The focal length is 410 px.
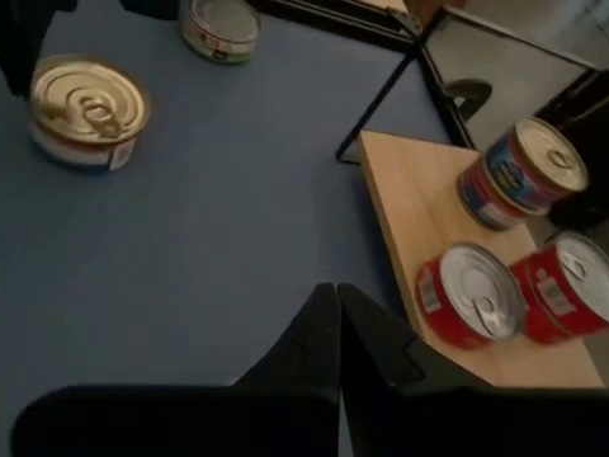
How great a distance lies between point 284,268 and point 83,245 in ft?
0.52

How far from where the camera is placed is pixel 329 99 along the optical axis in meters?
0.50

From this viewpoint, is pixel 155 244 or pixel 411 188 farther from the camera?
pixel 411 188

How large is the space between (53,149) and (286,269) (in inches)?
7.89

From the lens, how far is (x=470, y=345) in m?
0.33

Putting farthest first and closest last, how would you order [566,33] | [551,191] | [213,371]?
1. [566,33]
2. [551,191]
3. [213,371]

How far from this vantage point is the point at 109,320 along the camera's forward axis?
0.893 ft

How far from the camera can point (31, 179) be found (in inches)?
11.67

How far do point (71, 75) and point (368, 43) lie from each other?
44.1cm

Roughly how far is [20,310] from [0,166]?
0.11m

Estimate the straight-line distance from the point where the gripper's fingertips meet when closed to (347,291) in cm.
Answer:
1.0

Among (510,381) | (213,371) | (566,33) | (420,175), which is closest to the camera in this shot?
(213,371)

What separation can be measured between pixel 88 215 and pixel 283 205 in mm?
167

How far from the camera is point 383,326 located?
0.08 metres

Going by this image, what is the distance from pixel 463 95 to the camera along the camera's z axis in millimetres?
619

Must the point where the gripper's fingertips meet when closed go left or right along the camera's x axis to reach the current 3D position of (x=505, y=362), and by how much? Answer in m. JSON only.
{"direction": "right", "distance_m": 0.162}

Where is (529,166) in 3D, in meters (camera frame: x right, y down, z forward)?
(0.202, -0.055, 0.374)

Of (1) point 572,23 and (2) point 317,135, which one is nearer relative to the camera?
(2) point 317,135

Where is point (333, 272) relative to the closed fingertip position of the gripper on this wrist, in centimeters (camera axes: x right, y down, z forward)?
(1.8, 2.0, 26.5)

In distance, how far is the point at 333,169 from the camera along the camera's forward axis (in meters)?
0.44

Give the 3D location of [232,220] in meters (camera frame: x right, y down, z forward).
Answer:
(-0.062, -0.007, 0.355)

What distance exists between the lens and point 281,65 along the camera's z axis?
0.50m

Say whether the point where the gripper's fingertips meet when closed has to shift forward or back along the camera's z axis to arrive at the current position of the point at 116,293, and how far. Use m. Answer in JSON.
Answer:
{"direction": "forward", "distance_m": 0.173}

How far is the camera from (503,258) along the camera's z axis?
1.379 ft

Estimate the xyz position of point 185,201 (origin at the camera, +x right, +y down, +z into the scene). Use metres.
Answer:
(-0.100, -0.023, 0.345)

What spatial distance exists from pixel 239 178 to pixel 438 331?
0.22 meters

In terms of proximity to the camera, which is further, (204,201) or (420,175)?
(420,175)
